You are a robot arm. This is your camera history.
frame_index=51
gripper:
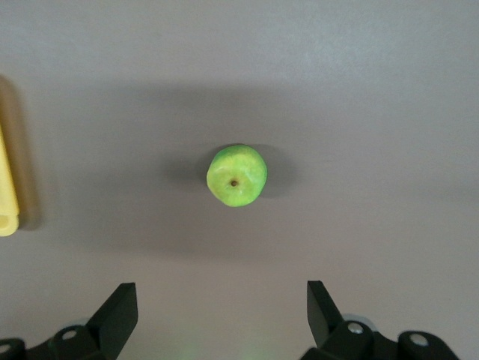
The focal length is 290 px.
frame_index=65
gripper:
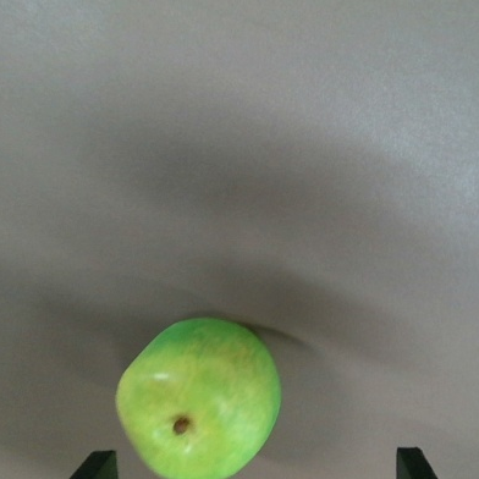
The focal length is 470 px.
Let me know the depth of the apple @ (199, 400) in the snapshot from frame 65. Approx. 0.207 m
